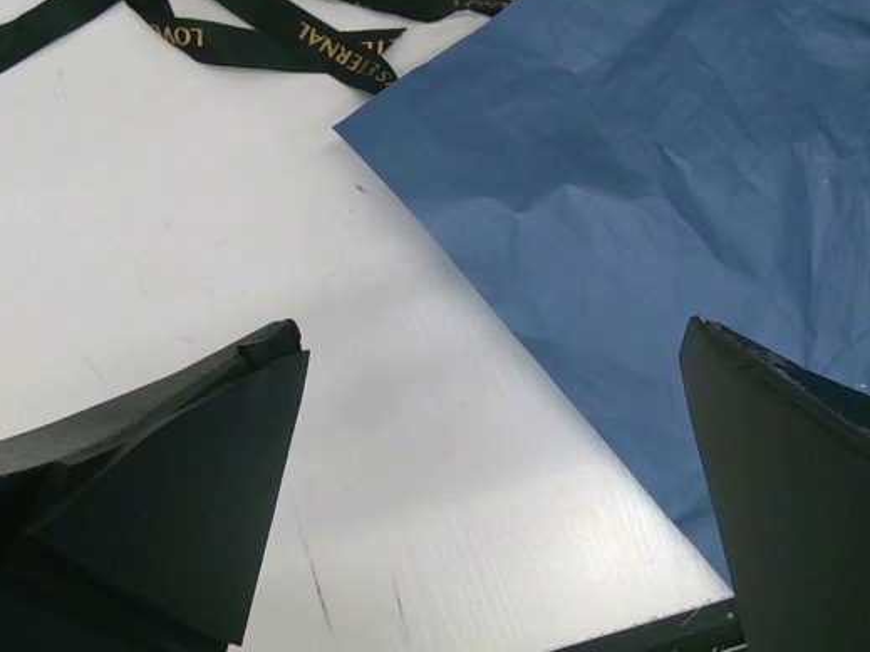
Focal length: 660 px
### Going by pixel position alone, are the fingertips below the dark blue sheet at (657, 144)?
Yes.

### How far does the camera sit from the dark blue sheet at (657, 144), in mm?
Depth: 340 millimetres.

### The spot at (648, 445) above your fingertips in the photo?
No.

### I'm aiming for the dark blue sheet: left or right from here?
Confirmed: right.

